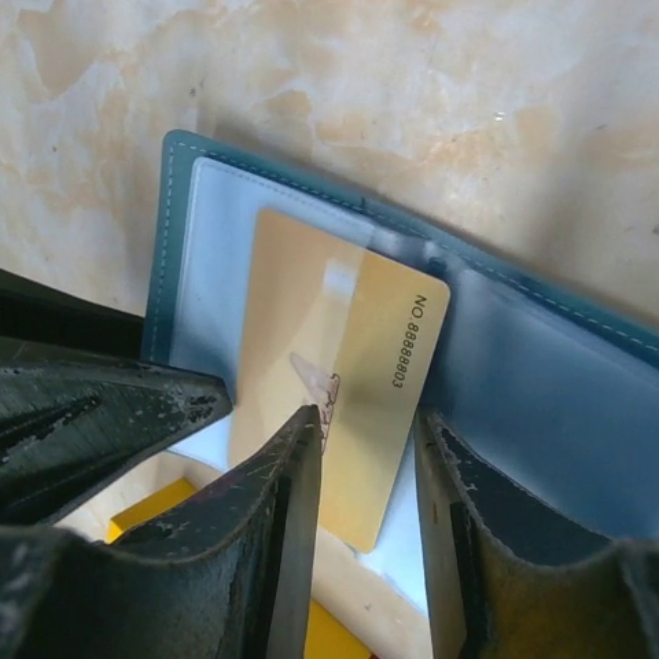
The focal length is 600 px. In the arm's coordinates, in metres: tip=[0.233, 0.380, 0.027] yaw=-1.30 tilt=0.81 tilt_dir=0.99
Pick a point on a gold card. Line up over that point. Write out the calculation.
Gold card: pixel (346, 309)
Going straight down, the gripper lands at: (373, 412)
Offset right in the picture ~ -0.007 m
Offset up in the picture ~ 0.027 m
Picture right, in the arm's axes = (cos(yaw), sin(yaw)) = (cos(-1.30), sin(-1.30)) = (0.267, -0.964)
Picture up, in the arm's axes = (-sin(yaw), cos(yaw)) = (0.964, 0.267)
Move = offset right * picture right + offset up * picture up = -0.007 * (0.267, -0.964) + 0.027 * (0.964, 0.267) = (0.024, 0.014) m
Target = tip + move = (0.233, 0.380) + (0.024, 0.014) = (0.257, 0.394) m
Length of the move = sqrt(0.024**2 + 0.014**2) = 0.028 m
Already lined up (within 0.02 m)? 0.028 >= 0.02, so no
